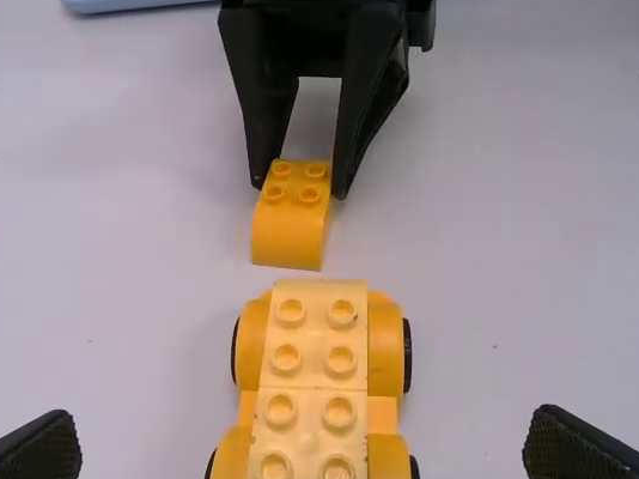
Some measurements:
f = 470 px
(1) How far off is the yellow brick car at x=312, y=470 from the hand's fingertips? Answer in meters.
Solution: 0.032
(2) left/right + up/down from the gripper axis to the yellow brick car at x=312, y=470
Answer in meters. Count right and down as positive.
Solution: [0.003, 0.028]
